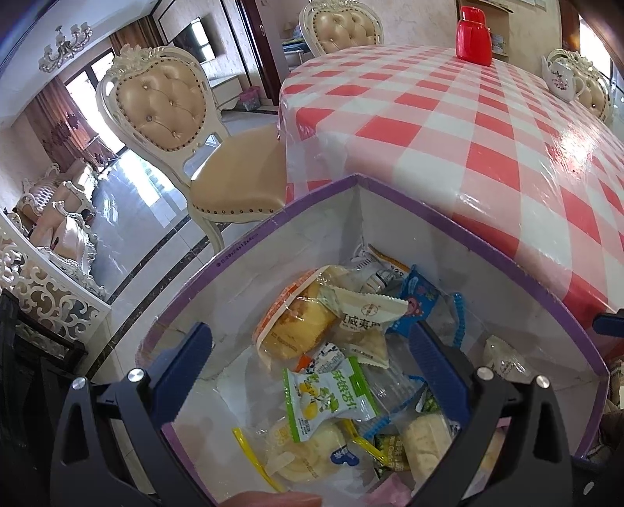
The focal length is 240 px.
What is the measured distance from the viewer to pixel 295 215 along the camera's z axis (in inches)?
7.69

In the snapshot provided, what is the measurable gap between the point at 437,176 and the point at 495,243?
69 millimetres

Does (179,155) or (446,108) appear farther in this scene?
(179,155)

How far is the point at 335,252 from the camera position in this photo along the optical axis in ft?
0.84

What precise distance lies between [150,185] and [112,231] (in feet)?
2.08

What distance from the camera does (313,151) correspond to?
264mm

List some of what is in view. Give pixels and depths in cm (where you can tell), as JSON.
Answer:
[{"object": "red-and-white check cloth", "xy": [468, 136], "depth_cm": 19.1}, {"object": "white teapot", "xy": [562, 76]}, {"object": "red container", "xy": [473, 37]}, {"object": "purple-rimmed box", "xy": [464, 237], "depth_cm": 14.8}, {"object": "orange-wrapped cake", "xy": [293, 323], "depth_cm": 20.0}, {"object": "green packet", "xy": [332, 397], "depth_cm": 17.1}]

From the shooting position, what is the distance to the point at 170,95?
63.1 centimetres

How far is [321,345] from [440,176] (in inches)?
6.89

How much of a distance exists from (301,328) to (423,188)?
151 millimetres

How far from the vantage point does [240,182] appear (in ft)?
2.34

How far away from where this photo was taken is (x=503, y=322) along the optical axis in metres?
0.16

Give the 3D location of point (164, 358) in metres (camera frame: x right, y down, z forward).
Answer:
(-0.056, 0.039, 0.074)

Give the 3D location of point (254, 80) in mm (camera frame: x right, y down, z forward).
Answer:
(-662, -2070, 2214)

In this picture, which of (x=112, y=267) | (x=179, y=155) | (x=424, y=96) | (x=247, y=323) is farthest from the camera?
(x=112, y=267)

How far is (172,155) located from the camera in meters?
0.71

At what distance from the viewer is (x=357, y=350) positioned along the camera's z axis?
0.629ft

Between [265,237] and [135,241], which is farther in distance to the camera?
[135,241]
